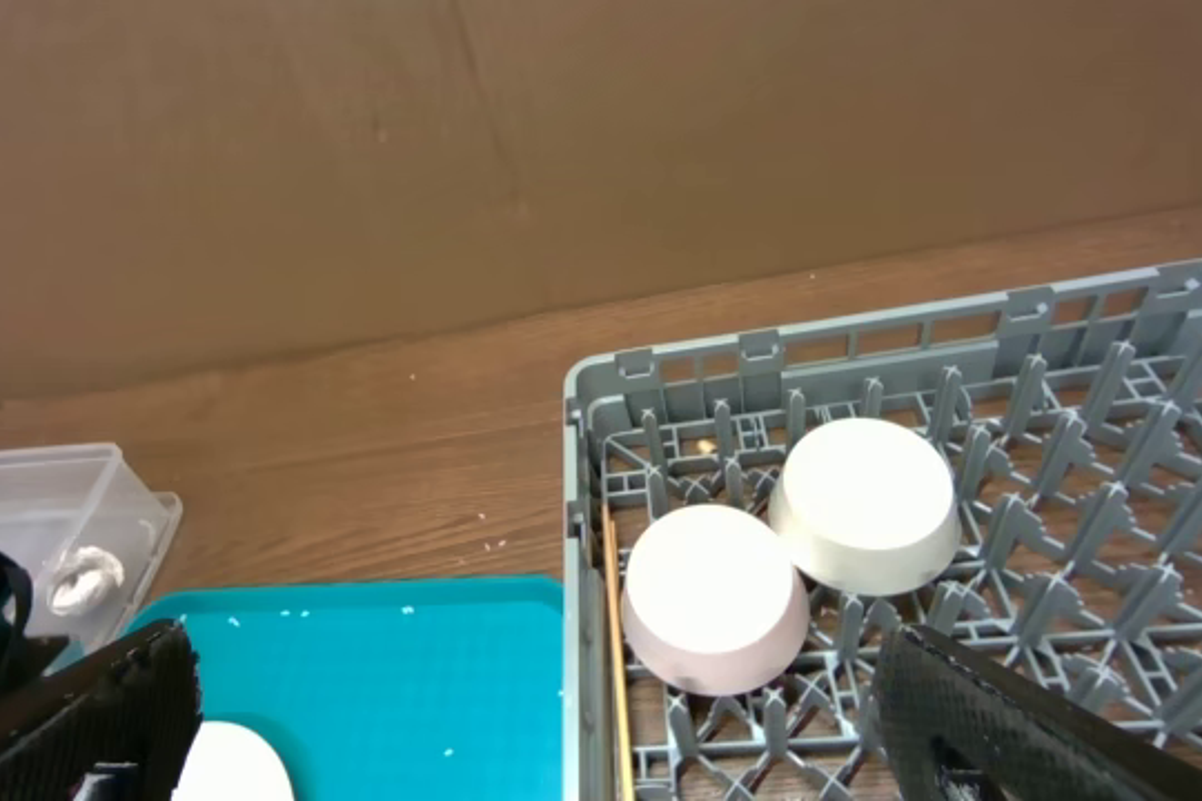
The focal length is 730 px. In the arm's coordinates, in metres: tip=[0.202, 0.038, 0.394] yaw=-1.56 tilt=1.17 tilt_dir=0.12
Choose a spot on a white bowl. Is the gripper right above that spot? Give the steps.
White bowl: at (713, 592)
Going straight down, the gripper lands: below the picture
Gap right in the picture ~ 0.026 m
Gap up in the picture ~ 0.162 m
Picture right, in the arm's axes = (cos(yaw), sin(yaw)) = (cos(-1.56), sin(-1.56)) = (0.011, -1.000)
Picture up, in the arm's axes = (-sin(yaw), cos(yaw)) = (1.000, 0.011)
Move = gap right * picture right + gap up * picture up = 0.026 * (0.011, -1.000) + 0.162 * (1.000, 0.011) = (0.162, -0.024) m
New position = tip + move = (0.202, 0.038) + (0.162, -0.024) = (0.364, 0.014) m
Length of the move = sqrt(0.162**2 + (-0.024)**2) = 0.164 m
Lined up (within 0.02 m)? 0.164 >= 0.02, so no
